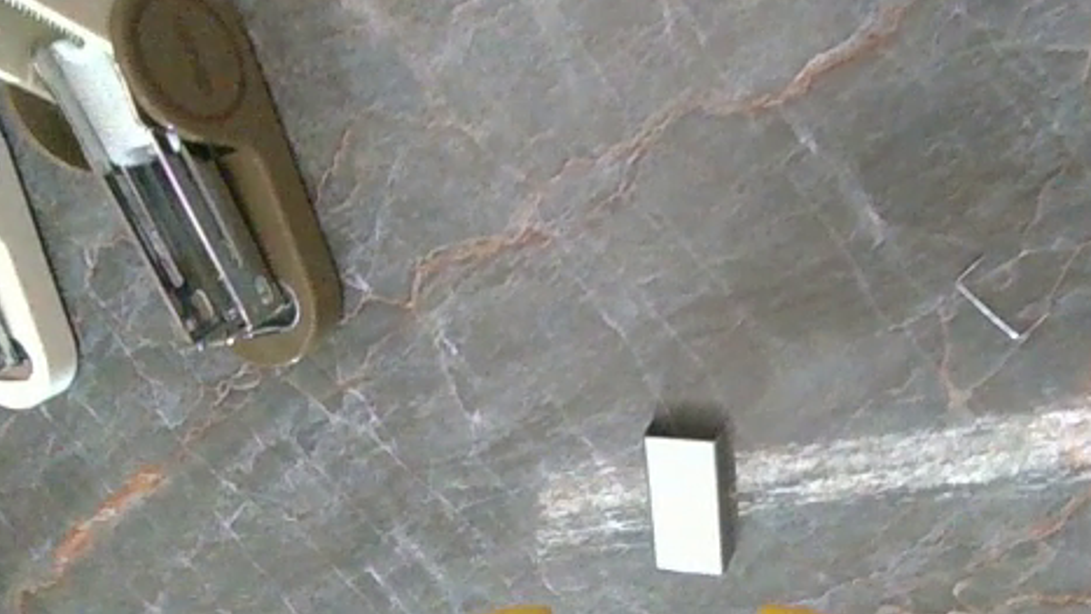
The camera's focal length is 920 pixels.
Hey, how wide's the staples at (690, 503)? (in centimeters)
1.4 cm
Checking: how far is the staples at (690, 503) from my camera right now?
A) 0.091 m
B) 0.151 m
B
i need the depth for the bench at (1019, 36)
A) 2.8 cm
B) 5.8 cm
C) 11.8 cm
C
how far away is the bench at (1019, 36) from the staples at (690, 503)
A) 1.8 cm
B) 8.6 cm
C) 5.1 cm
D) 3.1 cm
B
